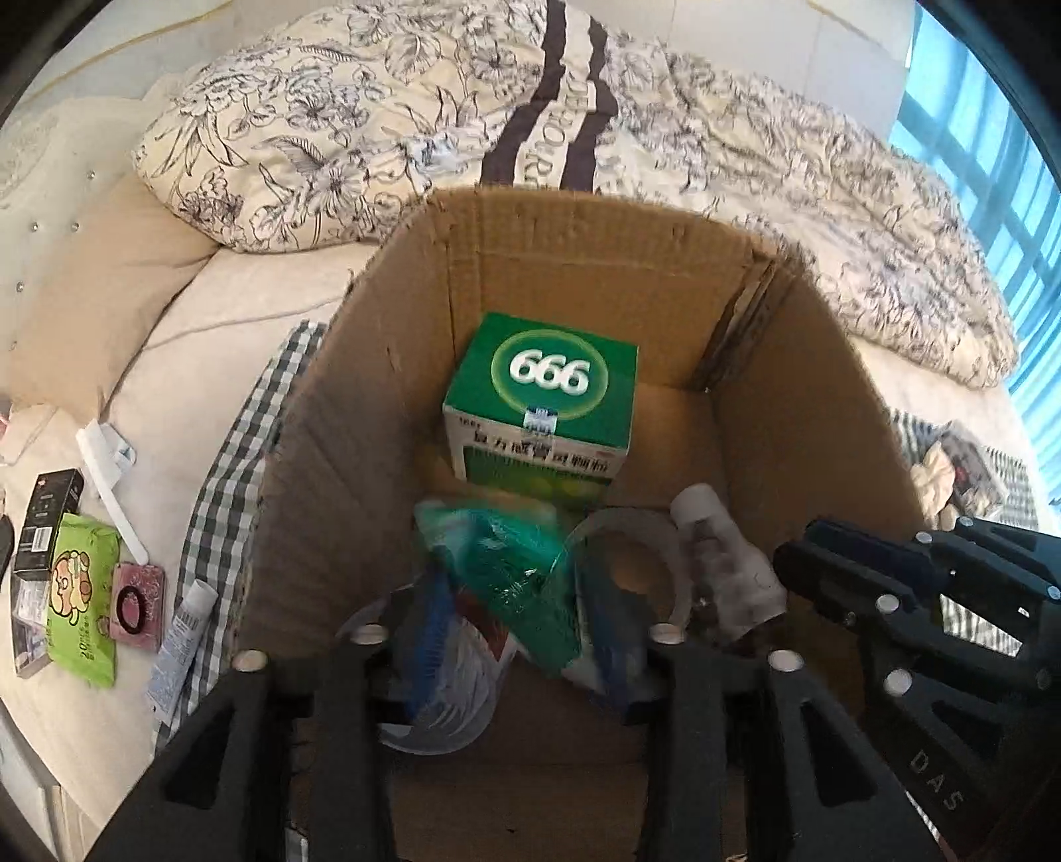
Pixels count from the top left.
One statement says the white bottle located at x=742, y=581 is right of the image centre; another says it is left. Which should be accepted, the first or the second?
The first
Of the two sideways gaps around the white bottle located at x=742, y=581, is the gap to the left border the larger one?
Yes
